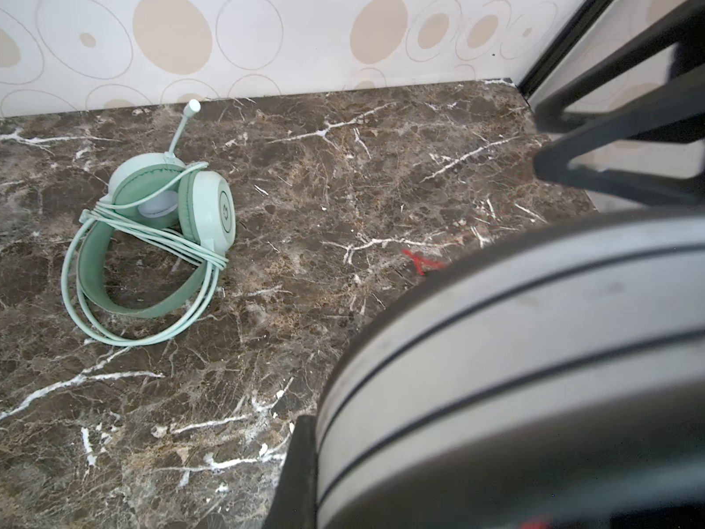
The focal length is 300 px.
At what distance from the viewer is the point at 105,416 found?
12.04 inches

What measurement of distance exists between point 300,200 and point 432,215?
8.97 inches

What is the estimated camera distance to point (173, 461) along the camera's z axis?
30.9 cm

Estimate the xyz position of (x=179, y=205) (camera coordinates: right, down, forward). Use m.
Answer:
(-0.199, -0.063, 0.321)

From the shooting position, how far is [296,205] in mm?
467

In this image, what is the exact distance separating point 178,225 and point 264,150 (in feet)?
0.607

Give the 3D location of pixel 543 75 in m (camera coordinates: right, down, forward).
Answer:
(0.433, -0.408, 0.730)

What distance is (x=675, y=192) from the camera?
143 mm

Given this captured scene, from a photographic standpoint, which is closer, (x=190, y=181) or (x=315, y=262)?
(x=190, y=181)

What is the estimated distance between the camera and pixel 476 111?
660mm

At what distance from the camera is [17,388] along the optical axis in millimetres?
293

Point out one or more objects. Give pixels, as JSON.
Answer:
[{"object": "mint-green headphones", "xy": [160, 220]}]

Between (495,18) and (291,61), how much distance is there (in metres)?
0.395

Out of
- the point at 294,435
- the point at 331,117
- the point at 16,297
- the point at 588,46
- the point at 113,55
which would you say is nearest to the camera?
the point at 294,435

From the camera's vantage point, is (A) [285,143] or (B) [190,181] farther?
(A) [285,143]

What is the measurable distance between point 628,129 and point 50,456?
51.8 cm

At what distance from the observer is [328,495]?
61 millimetres

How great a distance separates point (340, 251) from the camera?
0.457m
